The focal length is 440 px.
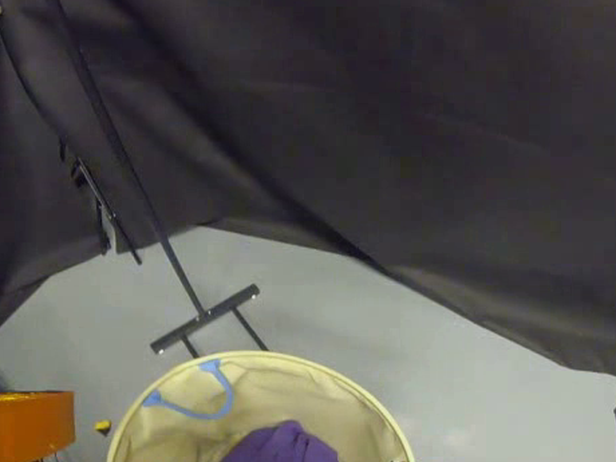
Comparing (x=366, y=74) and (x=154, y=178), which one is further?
(x=154, y=178)

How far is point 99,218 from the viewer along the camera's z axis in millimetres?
1248

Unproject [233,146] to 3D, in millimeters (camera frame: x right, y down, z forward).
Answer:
(-161, -215, 923)

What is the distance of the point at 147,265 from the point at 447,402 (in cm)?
92.6

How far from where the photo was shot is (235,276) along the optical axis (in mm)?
1073

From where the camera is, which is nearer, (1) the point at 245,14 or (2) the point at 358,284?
(1) the point at 245,14

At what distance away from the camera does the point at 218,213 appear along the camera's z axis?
3.966ft

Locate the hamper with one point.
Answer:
[379, 450]

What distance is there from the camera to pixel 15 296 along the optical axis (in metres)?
1.202

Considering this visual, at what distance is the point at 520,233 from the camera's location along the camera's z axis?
0.716 meters

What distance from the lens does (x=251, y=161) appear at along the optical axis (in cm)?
92.9

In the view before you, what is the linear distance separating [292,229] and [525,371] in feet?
2.232

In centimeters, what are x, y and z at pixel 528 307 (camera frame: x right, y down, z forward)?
(46.1, 16.4, 79.4)

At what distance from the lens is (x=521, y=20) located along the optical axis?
1.510 ft

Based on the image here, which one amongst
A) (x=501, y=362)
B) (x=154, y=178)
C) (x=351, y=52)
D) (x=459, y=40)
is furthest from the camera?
(x=154, y=178)

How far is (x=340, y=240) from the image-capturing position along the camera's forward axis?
1049 mm

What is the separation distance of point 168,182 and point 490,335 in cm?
93.5

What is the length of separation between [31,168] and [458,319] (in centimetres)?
116.3
